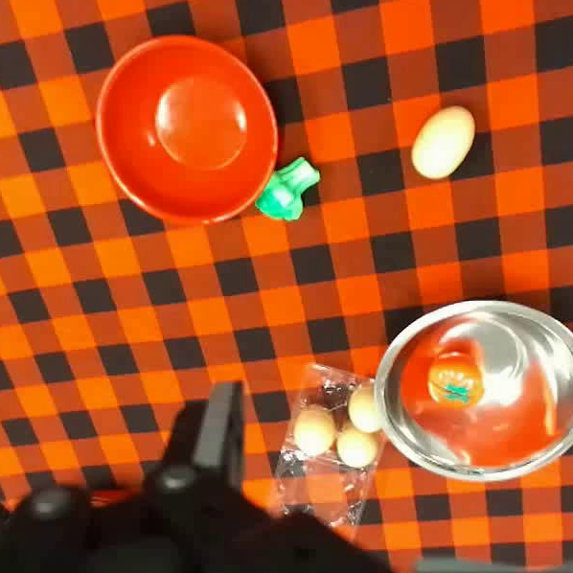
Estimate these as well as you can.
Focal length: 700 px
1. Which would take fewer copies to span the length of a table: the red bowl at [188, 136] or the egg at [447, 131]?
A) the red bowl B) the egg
A
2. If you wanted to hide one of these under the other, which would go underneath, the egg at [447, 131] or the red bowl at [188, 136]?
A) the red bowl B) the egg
B
